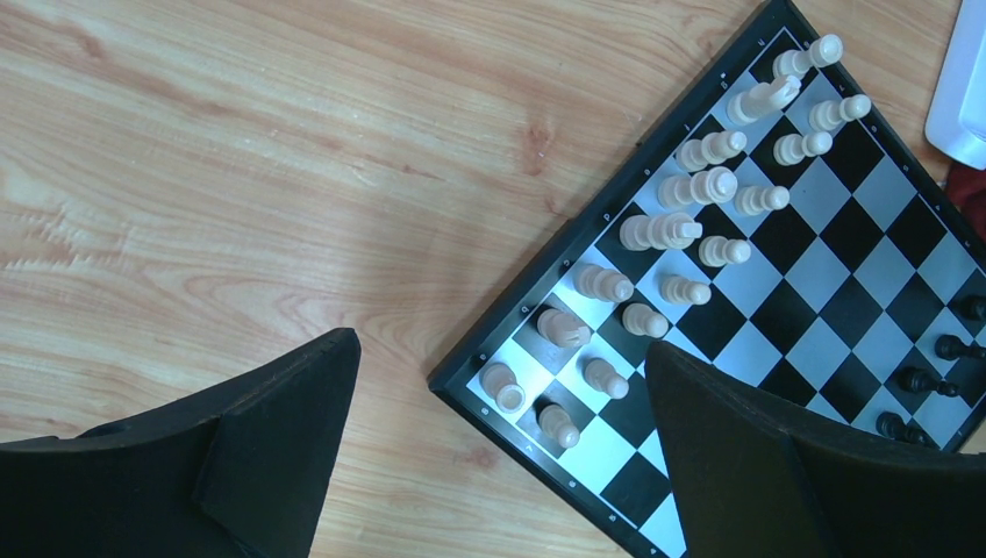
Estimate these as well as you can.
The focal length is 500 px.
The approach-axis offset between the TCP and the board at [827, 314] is 3.6in.
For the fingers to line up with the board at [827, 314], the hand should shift 7.3in to the right.
